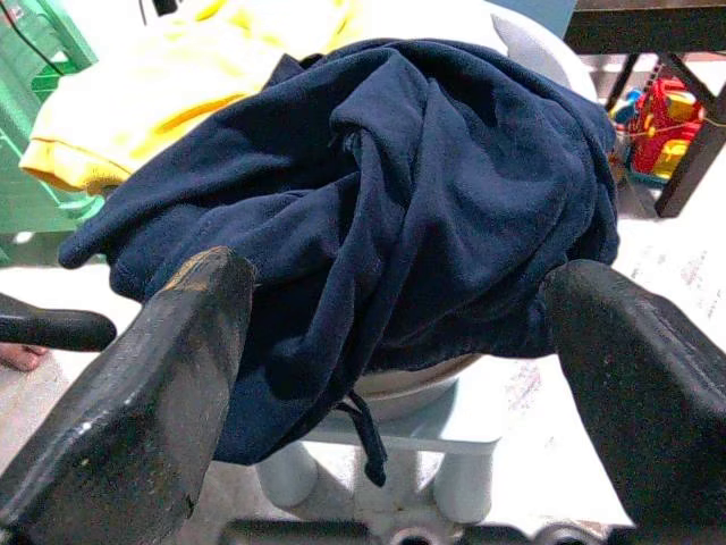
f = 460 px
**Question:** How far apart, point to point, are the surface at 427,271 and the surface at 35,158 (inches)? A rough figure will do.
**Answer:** The distance from the surface at 427,271 to the surface at 35,158 is 10 inches.

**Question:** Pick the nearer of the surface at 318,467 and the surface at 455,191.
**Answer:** From the camera's viewpoint, the closer of the surface at 318,467 and the surface at 455,191 is the surface at 455,191.

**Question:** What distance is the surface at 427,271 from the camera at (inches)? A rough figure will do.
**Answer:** The range from the camera to the surface at 427,271 is 7 inches.

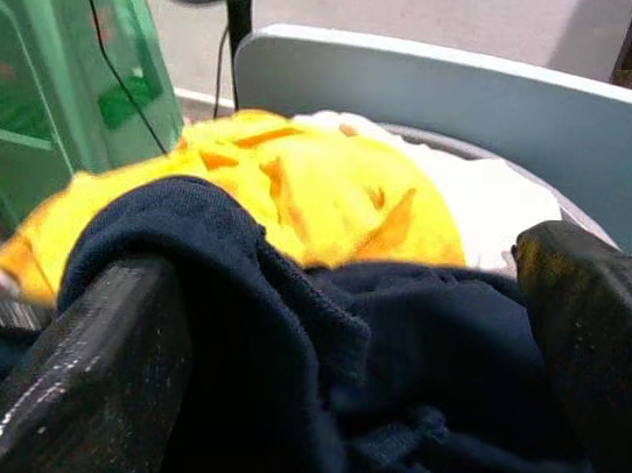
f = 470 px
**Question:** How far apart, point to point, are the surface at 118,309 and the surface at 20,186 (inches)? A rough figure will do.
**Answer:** The distance from the surface at 118,309 to the surface at 20,186 is 44 inches.

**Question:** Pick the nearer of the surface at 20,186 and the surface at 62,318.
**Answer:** From the camera's viewpoint, the closer of the surface at 20,186 and the surface at 62,318 is the surface at 62,318.

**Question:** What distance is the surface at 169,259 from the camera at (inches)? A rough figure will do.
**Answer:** The range from the camera to the surface at 169,259 is 3 inches.

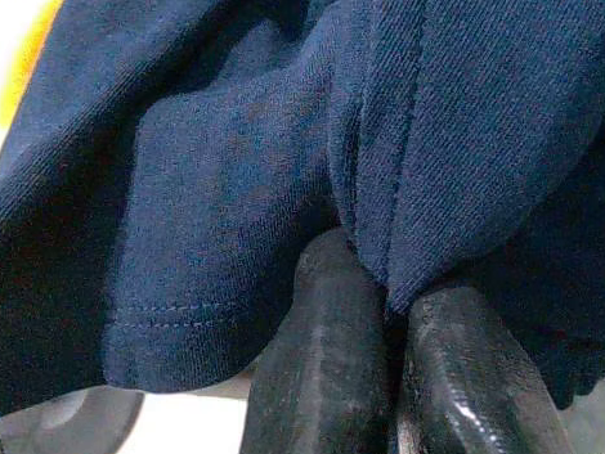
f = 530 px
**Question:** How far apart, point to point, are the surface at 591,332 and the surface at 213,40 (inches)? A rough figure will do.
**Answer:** The distance from the surface at 591,332 to the surface at 213,40 is 4 inches.

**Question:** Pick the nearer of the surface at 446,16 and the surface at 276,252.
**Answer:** From the camera's viewpoint, the closer of the surface at 446,16 and the surface at 276,252 is the surface at 446,16.

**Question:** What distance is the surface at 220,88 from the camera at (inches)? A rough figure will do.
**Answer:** The range from the camera to the surface at 220,88 is 4 inches.

